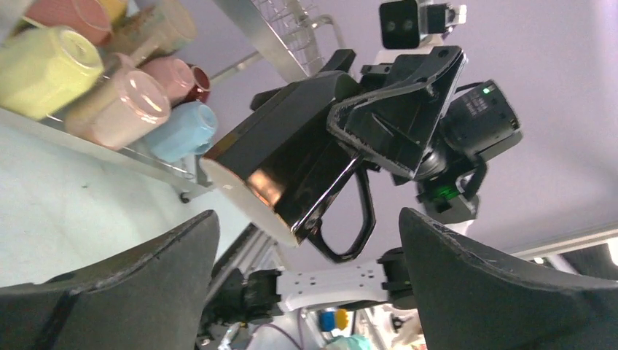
**Taking the point at column 32, row 33 as the reference, how far behind it is the point at column 550, row 103 in depth (cm)? Format: JSON**
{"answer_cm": 34.5}

**How far into the scene is the point at column 132, row 192, counting from the camera (cm)? Format: JSON**
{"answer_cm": 54.6}

**What's the 3D distance the point at column 132, row 192 to the point at column 550, row 103 (cm)? Format: JSON**
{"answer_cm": 86.9}

